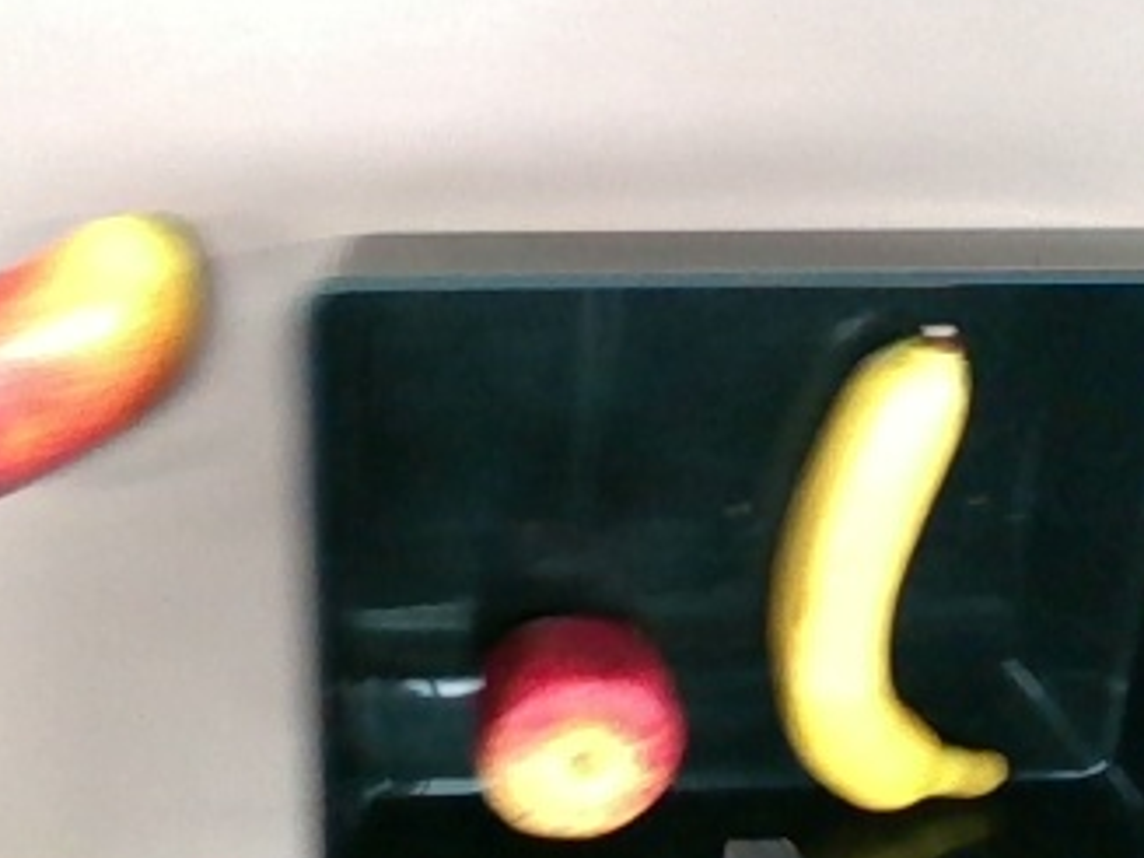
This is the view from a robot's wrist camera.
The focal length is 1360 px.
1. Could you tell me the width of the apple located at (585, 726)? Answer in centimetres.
7.1
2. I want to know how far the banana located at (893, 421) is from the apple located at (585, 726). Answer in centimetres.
14.6
